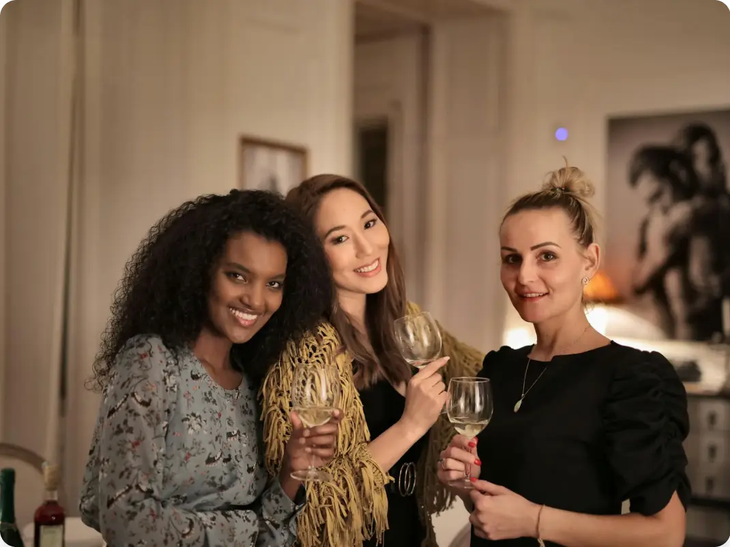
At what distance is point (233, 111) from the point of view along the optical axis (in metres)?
4.26

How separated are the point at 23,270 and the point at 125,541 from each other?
7.85 feet

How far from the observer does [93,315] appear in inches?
146

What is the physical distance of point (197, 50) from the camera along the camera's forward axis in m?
4.10

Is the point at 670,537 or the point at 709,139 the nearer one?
the point at 670,537

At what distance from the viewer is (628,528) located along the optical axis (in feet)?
5.19

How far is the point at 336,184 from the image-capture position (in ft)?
7.39

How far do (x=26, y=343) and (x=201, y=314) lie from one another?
2.19 metres

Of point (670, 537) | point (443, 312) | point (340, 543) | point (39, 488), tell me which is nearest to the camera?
point (670, 537)

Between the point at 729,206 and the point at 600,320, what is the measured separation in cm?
112

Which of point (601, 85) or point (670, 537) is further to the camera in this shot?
point (601, 85)

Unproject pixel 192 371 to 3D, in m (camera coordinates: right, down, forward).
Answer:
(-0.36, 0.20, 1.69)

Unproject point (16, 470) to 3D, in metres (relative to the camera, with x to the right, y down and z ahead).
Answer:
(-1.18, 0.67, 2.75)

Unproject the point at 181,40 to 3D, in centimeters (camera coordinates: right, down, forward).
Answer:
(-92, -116, 406)

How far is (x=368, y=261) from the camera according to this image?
2.19 metres

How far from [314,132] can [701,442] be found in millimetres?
3000

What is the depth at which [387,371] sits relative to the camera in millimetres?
2225

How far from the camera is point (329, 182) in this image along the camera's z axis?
224 cm

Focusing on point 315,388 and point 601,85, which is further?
point 601,85

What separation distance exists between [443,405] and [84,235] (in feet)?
7.59

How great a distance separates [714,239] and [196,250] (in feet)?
14.8

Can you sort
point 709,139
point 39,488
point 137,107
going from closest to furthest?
point 39,488 → point 137,107 → point 709,139

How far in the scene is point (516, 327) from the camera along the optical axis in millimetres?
6051
